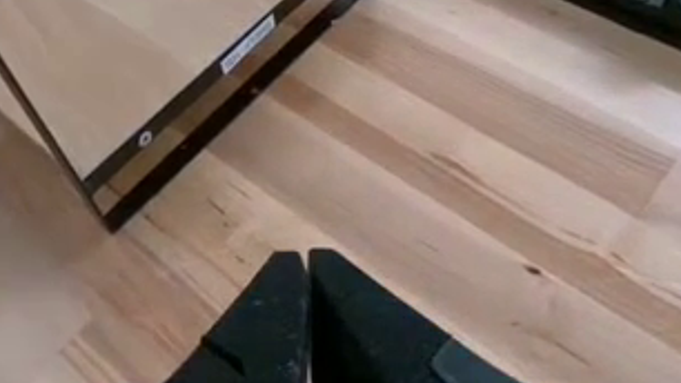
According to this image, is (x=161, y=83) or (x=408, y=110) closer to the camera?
(x=161, y=83)

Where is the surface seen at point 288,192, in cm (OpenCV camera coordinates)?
(-2.6, 0.0, 34.4)

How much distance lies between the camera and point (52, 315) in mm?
315

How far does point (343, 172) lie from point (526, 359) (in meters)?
0.114

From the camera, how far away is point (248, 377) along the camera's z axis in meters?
0.066

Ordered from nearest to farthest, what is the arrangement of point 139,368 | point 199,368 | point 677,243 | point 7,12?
point 199,368 < point 139,368 < point 677,243 < point 7,12

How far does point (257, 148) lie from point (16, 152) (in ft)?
0.421

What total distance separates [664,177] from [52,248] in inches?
11.11

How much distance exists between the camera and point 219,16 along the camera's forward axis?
342mm

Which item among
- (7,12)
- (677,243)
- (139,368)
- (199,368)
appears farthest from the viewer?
(7,12)

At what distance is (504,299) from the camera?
1.038 ft

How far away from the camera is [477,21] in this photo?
1.292 feet

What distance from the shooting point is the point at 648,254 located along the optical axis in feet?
1.066

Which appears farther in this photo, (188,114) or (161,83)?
(188,114)

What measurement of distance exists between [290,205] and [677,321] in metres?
0.166

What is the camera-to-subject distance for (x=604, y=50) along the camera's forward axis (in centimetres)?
38.1

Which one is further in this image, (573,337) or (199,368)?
(573,337)

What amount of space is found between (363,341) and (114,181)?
10.80 inches

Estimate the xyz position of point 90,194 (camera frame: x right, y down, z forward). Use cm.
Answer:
(-11.0, 0.2, 30.5)

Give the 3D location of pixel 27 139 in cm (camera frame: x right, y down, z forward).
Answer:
(-16.7, -2.8, 36.5)

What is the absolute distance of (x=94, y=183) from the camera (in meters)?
0.303

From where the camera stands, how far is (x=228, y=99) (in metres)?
0.368
